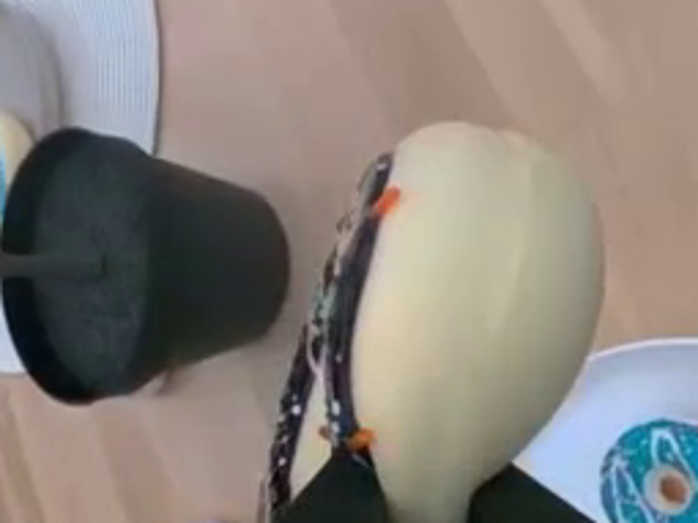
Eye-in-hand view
further back: the spot at pixel (31, 395) or the cream underside located at (491, 288) = spot at pixel (31, 395)
nearer of the spot at pixel (515, 376) and the spot at pixel (179, 434) = spot at pixel (515, 376)
camera-to-spot at pixel (414, 371) distance (mm) = 90
camera depth of the spot at pixel (406, 406) (mm) = 90
which nearer the spot at pixel (663, 324) or the spot at pixel (28, 236) = spot at pixel (663, 324)
est. distance the spot at pixel (28, 236) to the cream underside located at (491, 288) (mm) = 376
